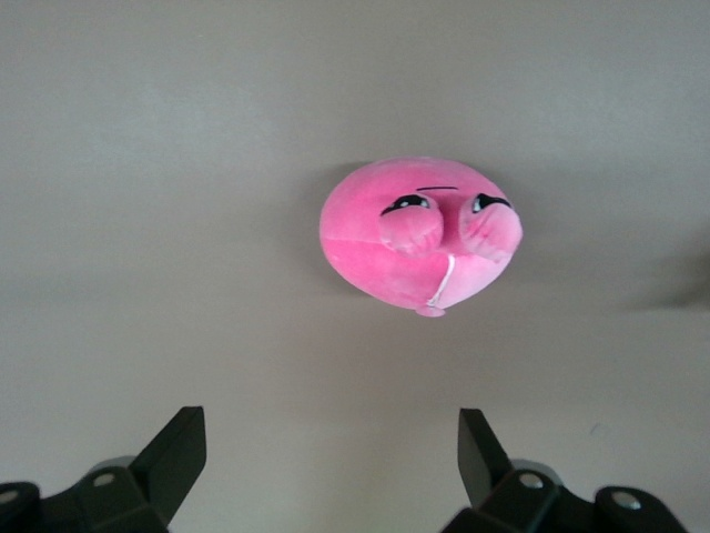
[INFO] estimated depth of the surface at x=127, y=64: 44.4 centimeters
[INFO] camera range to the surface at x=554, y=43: 45.2 centimeters
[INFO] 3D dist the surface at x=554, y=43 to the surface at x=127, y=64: 45.0 centimeters
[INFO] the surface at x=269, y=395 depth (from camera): 55.7 centimeters
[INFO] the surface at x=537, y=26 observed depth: 44.6 centimeters
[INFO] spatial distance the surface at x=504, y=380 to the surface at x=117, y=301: 49.5 centimeters
